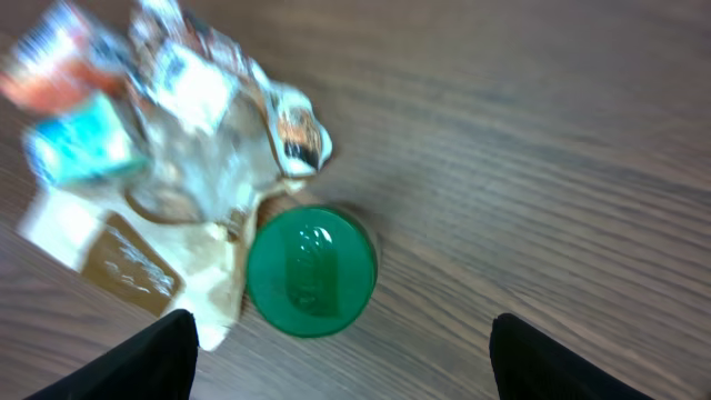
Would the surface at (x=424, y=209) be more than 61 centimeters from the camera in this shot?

nope

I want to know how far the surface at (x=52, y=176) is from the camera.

The camera is 25.5 centimeters from the surface at (x=52, y=176).

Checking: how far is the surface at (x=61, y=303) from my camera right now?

The surface at (x=61, y=303) sits about 28.4 centimeters away.

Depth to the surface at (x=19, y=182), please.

It's roughly 29.2 centimeters from the lens.

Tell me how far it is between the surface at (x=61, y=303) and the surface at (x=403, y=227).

I'd say 27.7 centimeters.

